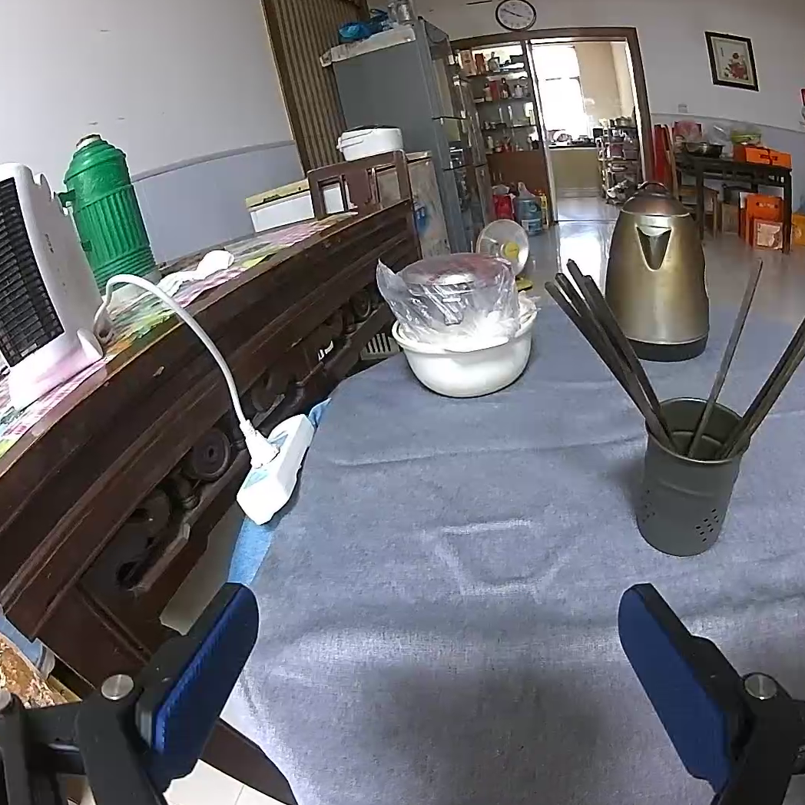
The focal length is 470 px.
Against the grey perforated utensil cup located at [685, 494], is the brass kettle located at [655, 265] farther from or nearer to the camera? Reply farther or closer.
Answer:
farther
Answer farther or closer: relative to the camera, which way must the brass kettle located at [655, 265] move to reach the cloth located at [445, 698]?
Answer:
closer
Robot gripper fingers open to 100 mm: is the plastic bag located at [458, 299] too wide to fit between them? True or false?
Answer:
true
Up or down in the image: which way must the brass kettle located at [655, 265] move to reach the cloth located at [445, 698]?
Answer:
down
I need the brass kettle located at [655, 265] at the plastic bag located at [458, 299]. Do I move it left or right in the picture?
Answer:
left
